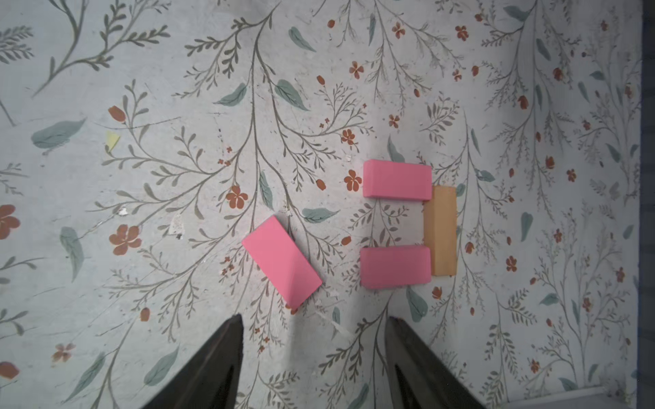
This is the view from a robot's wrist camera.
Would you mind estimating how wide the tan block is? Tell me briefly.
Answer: Roughly 2.9 centimetres.
